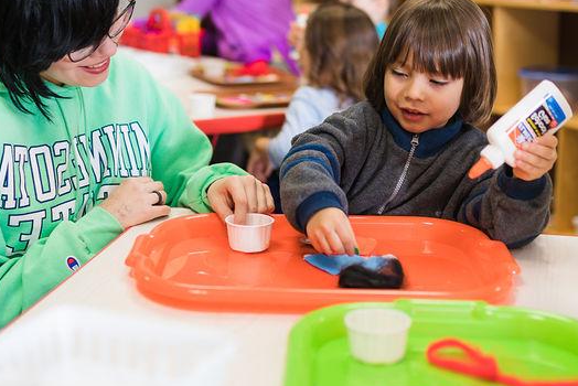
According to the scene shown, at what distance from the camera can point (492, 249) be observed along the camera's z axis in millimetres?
1411

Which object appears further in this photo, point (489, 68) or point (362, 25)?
point (362, 25)

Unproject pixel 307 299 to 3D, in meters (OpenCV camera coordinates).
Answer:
(0.02, 0.13, 1.20)

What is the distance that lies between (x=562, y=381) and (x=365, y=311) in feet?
0.71

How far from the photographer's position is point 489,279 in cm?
132

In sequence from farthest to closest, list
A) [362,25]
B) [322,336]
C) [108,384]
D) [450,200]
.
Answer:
[362,25], [450,200], [322,336], [108,384]

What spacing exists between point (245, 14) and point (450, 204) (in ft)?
9.22

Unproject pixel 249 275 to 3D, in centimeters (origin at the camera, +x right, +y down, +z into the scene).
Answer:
(-5, 11, 135)

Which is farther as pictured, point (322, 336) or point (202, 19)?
point (202, 19)

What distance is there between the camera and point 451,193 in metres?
1.72

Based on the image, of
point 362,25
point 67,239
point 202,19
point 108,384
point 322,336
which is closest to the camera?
point 108,384

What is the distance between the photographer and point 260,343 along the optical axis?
3.64 feet

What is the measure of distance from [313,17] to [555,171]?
4.50ft

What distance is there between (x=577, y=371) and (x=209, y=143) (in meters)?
0.93

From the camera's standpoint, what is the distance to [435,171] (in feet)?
5.69

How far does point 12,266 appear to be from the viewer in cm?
138

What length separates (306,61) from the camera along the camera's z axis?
2.77 m

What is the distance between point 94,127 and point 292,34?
1948mm

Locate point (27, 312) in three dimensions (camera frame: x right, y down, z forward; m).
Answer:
(-0.31, 0.14, 1.17)

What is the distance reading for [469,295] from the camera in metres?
1.23

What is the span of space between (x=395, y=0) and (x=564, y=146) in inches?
34.5

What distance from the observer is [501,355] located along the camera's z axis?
43.7 inches

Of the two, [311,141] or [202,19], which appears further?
[202,19]
